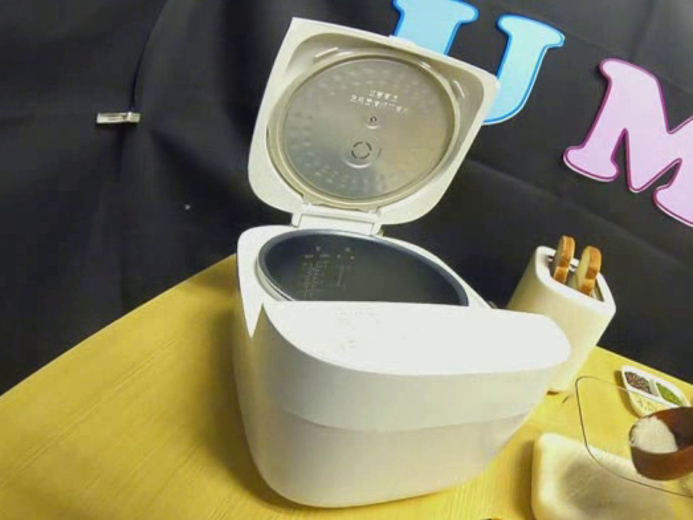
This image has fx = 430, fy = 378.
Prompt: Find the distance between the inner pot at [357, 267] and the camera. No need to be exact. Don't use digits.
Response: forty-nine centimetres

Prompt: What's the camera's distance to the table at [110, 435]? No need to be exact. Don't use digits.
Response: thirty-one centimetres

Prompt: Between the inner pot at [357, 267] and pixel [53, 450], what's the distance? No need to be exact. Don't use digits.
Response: thirty-nine centimetres

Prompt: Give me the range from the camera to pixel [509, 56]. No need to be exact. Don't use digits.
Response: sixty-eight centimetres

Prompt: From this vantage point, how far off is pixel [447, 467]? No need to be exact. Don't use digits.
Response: twenty-eight centimetres

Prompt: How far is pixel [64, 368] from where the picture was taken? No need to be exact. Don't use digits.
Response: thirty-seven centimetres

